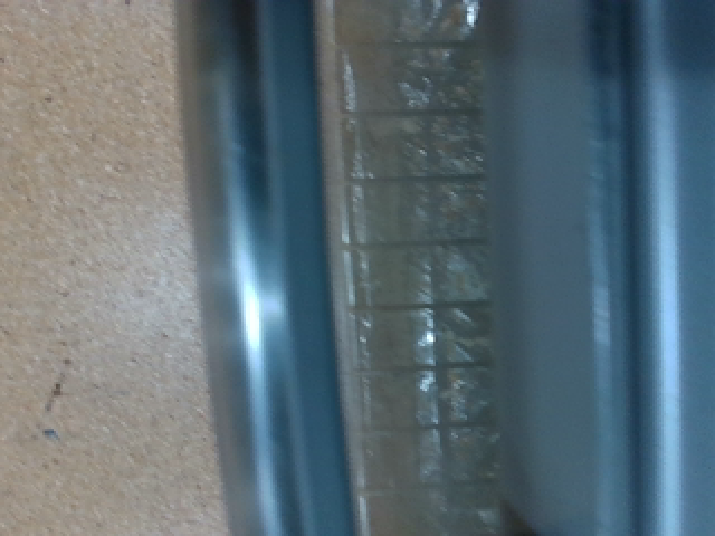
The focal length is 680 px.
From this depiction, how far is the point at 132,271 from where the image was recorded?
318 millimetres

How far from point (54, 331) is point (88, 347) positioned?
16 millimetres

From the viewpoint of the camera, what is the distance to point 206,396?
0.33 metres

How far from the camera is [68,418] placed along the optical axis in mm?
324

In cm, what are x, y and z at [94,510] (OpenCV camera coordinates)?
(-13.2, 11.8, 33.2)

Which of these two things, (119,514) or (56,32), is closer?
(56,32)

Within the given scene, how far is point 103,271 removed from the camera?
316mm

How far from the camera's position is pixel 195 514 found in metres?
0.34

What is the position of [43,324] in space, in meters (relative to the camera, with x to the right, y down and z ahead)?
(-0.149, 0.028, 0.316)

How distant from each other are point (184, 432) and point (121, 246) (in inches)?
3.70

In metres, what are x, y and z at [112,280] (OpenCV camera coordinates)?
(-0.118, 0.007, 0.317)

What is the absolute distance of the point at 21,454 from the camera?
32.4 cm

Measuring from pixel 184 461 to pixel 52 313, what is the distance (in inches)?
3.68

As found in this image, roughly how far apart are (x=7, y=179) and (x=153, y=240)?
6.7cm

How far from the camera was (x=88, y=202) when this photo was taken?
0.31 m

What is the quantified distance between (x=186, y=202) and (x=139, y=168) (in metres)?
0.03

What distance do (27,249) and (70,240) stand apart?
0.062 ft

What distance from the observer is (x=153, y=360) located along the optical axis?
1.067 feet

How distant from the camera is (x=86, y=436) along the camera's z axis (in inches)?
12.84
